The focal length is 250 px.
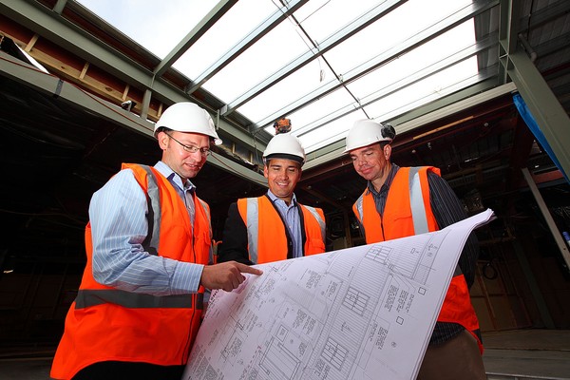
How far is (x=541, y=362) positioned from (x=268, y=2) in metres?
6.11

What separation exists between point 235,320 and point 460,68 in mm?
4996

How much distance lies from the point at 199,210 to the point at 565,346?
7.08 m

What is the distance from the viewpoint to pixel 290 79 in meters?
4.13

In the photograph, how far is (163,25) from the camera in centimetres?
352

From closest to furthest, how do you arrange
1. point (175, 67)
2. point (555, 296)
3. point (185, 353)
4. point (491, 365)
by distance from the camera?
point (185, 353), point (491, 365), point (175, 67), point (555, 296)

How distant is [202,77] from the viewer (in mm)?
4238

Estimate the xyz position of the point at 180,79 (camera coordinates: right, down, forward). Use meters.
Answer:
(-1.88, -2.00, 4.46)

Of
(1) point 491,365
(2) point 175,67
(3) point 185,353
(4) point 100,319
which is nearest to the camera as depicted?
(4) point 100,319

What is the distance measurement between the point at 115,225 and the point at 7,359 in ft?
25.2

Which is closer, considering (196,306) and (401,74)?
(196,306)

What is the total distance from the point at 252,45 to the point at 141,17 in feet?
5.14

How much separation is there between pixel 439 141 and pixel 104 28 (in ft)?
17.7

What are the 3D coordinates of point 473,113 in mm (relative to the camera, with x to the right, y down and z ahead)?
(2444, -991, 3201)

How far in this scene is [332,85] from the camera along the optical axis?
418 cm

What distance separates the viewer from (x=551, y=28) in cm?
339

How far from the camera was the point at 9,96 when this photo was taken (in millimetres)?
2355

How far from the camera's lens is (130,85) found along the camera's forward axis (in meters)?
4.27

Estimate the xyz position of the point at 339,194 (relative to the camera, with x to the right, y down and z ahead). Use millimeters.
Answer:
(1253, 98, 5664)

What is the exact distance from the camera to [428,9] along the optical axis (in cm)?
324

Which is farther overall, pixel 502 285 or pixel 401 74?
pixel 502 285

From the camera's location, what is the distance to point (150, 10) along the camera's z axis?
3.35m

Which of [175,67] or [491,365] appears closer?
[491,365]
